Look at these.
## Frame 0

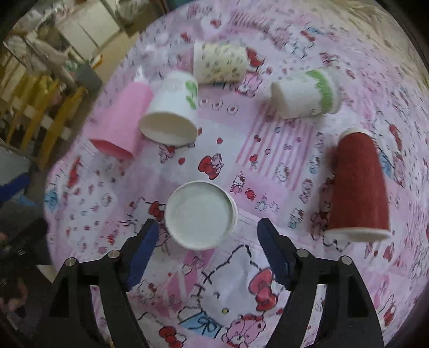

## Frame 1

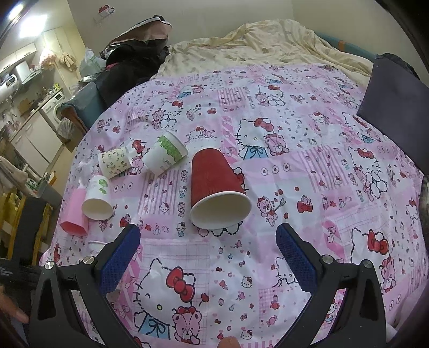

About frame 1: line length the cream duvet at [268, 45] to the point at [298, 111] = 93.1 centimetres
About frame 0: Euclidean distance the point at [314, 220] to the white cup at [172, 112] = 20.2 centimetres
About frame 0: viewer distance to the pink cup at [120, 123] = 16.2 centimetres
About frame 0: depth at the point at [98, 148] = 18.2 centimetres
